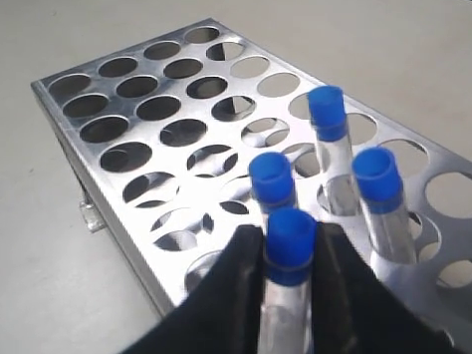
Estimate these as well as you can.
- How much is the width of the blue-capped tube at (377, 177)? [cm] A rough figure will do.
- 1 centimetre
